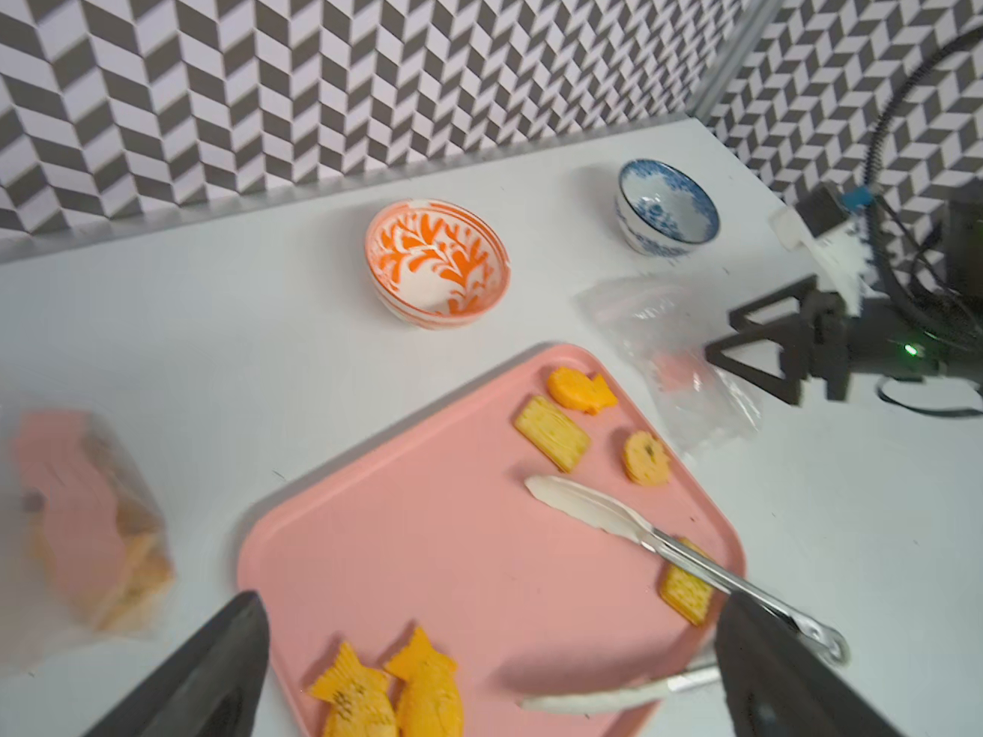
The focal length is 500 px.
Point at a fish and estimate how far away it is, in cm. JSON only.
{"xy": [350, 686], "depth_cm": 26.8}
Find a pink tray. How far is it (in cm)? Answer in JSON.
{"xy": [425, 539], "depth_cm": 33.3}
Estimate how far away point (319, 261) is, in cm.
44.4
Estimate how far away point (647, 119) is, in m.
0.750
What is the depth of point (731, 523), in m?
0.410
